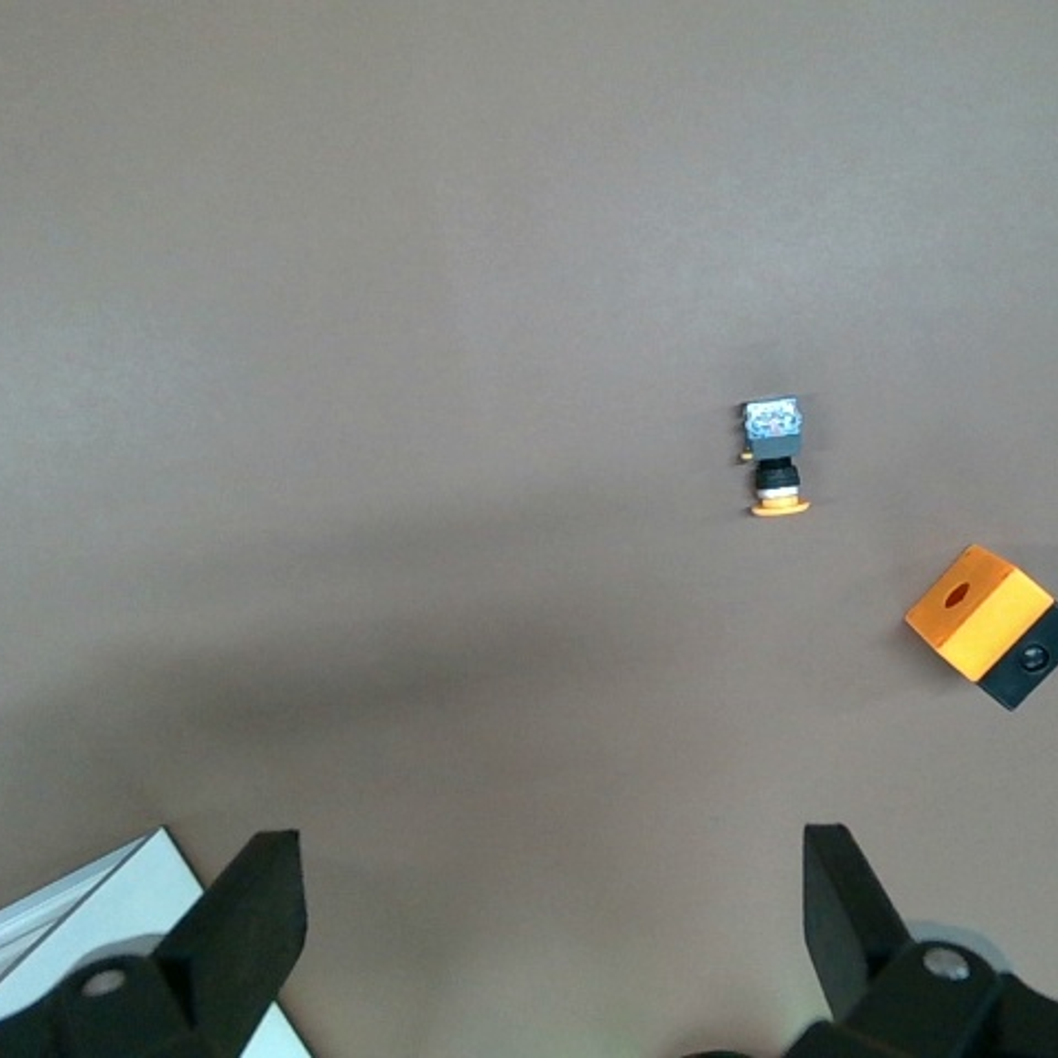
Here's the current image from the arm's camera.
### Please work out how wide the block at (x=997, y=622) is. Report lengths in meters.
Around 0.092 m, I'd say.

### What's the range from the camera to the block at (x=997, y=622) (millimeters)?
Somewhere near 528 mm.

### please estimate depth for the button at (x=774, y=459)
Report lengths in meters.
The button at (x=774, y=459) sits about 0.576 m away.

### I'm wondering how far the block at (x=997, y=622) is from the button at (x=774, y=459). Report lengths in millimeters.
The distance is about 174 mm.

